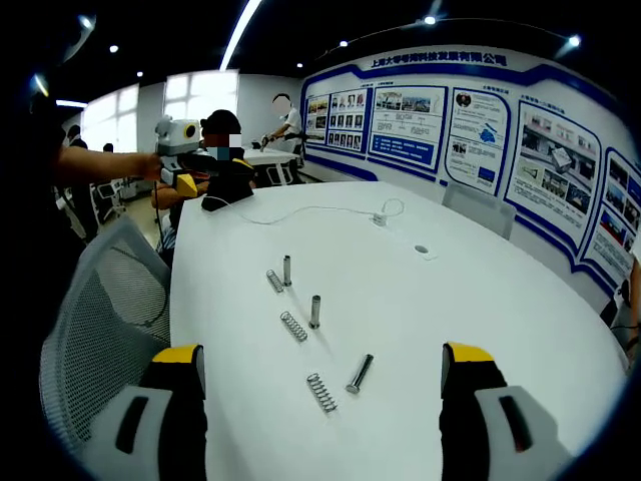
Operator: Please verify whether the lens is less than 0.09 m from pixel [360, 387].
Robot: No
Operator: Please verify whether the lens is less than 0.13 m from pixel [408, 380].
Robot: No
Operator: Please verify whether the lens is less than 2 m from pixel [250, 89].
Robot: No
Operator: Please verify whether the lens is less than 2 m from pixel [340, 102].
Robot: No
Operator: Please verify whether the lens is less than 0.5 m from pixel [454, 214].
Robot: No
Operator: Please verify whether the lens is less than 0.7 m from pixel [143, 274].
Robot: Yes
